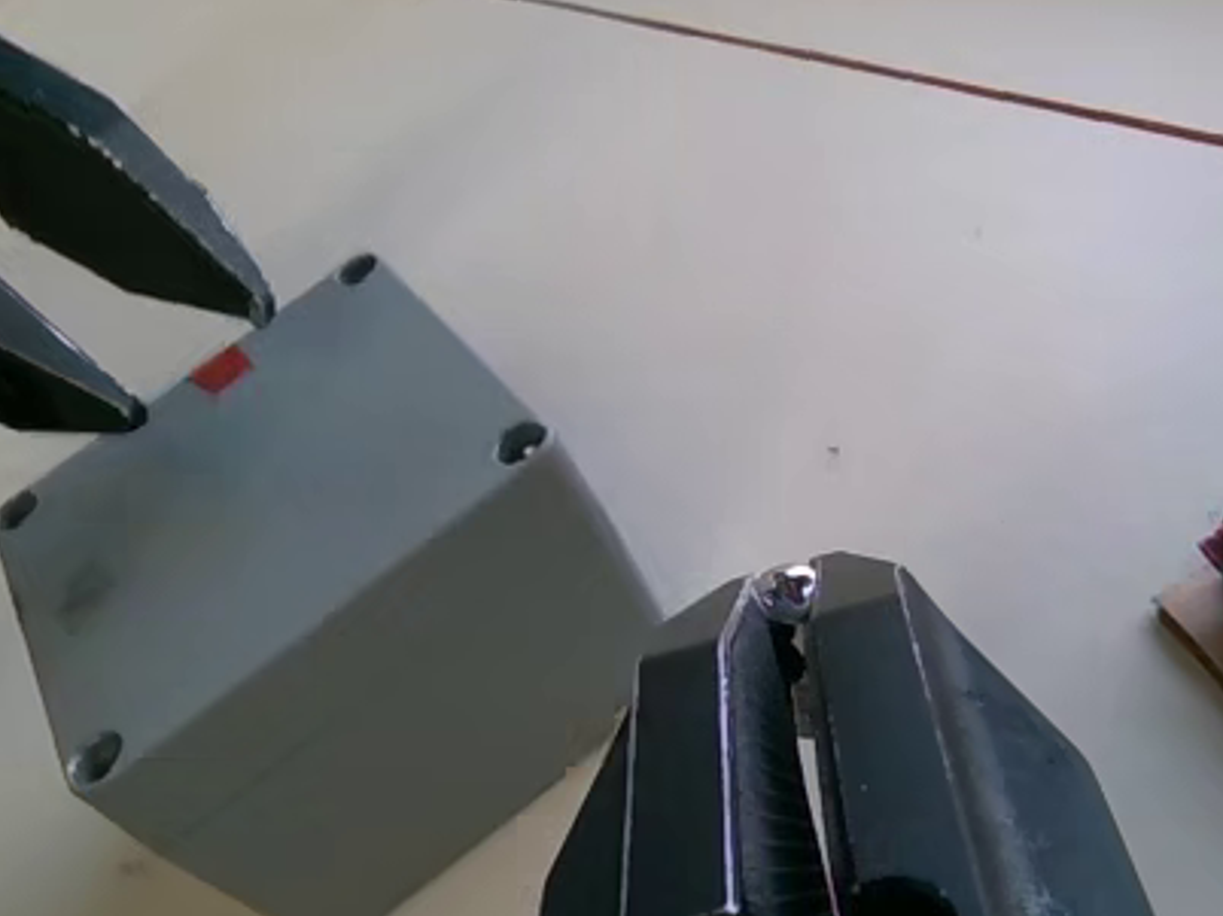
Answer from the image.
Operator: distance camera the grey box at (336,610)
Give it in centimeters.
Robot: 14.9 centimeters.
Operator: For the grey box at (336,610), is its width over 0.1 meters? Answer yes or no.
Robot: No.
